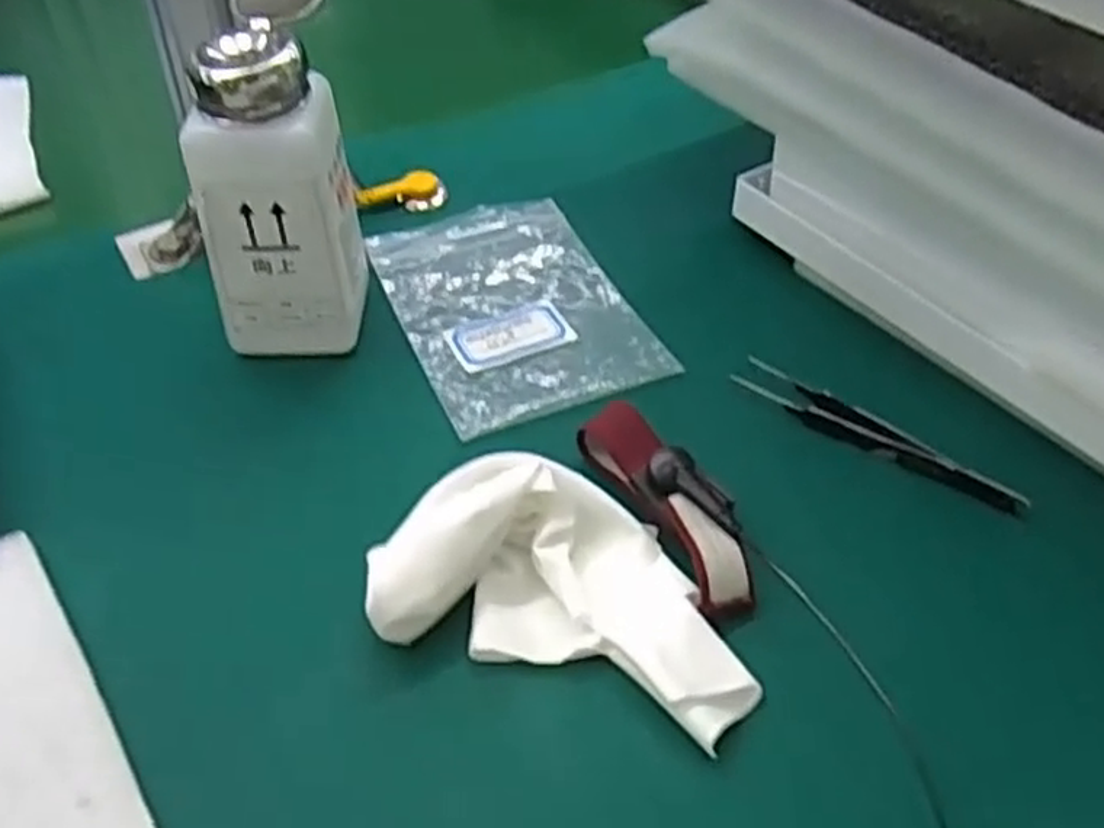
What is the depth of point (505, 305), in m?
0.439
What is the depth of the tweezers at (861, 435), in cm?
38.4
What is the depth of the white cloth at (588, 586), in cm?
32.3
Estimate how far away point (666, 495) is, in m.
0.342
